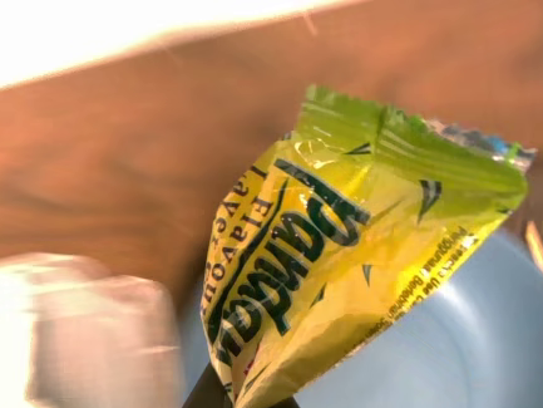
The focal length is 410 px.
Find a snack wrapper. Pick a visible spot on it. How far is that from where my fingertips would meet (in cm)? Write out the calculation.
Where the fingertips would meet: at (232, 370), depth: about 9.5 cm
Snack wrapper: at (374, 198), depth: about 7.0 cm
Forward = object depth - fingertip depth = 7.0 - 9.5 = -2.5 cm
Right of the fingertips: about 2.5 cm
Down from the fingertips: about -3.8 cm
Distance = sqrt(forward^2 + right^2 + down^2) = sqrt((-2.5)^2 + 2.5^2 + (-3.8)^2) = 5.2 cm
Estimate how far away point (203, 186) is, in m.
0.287
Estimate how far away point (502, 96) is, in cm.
28.4
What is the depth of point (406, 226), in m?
0.067
